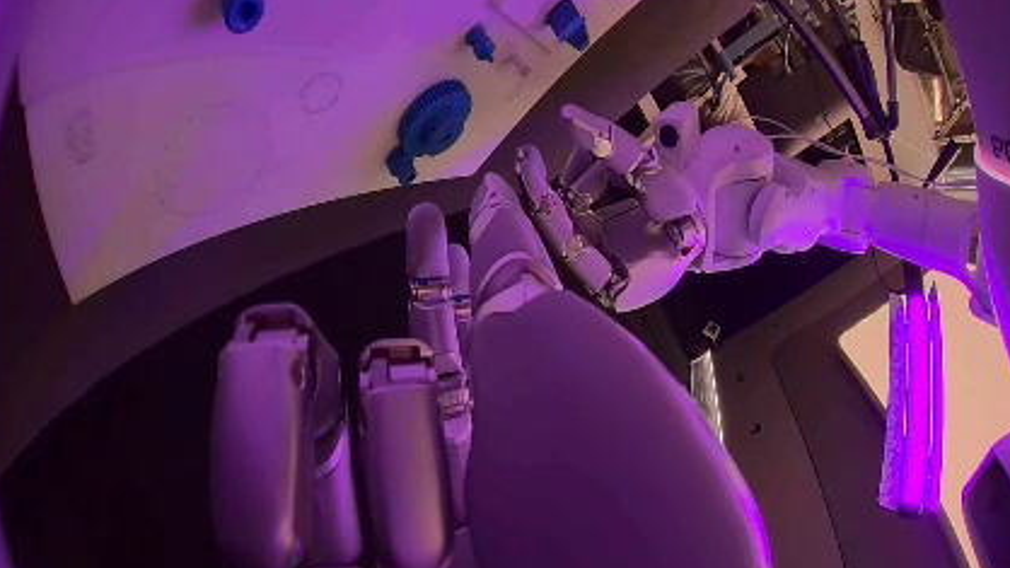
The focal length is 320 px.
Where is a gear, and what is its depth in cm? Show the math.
Location: (431, 114)
Endpoints: (403, 152), (465, 90)
Span in the image = sqrt((465 - 403)^2 + (152 - 90)^2) = 88 px
Physical span: about 5.8 cm
Depth = focal length * physical span / span in the image = 320 * 5.8 / 88 = 21.1 cm
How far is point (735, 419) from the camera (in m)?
2.11
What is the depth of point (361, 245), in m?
0.33
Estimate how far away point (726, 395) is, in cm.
230.9
